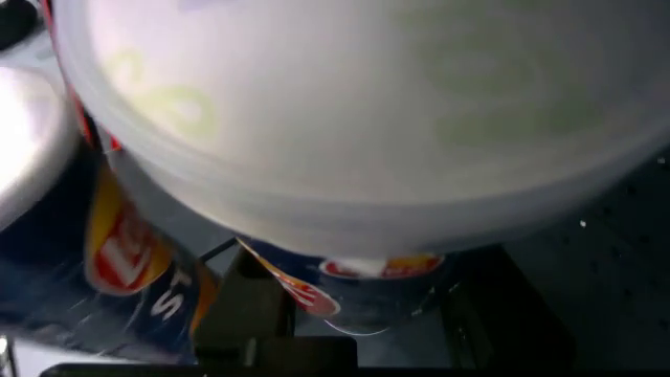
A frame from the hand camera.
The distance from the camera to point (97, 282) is 111 millimeters.
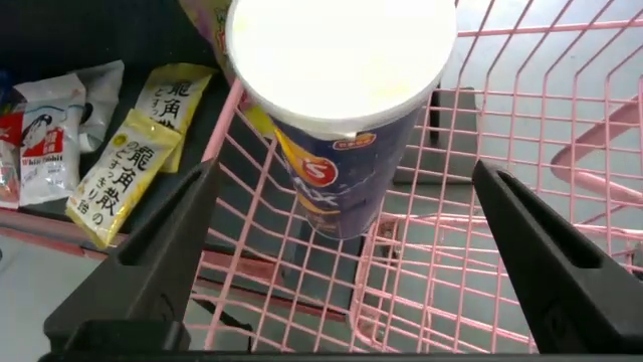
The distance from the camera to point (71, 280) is 1073 millimeters.
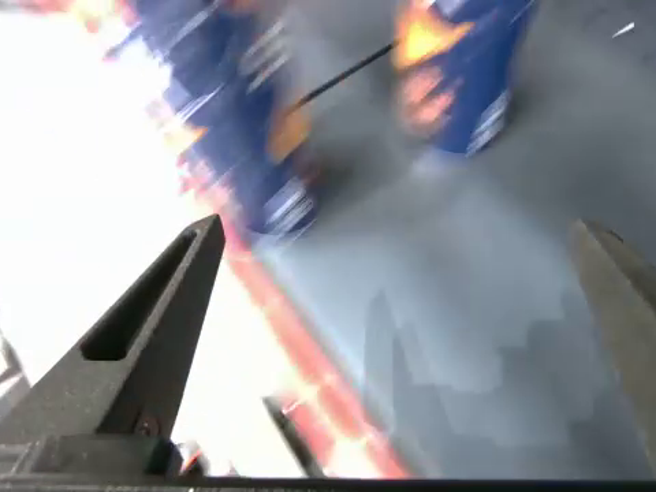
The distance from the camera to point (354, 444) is 231 millimeters.
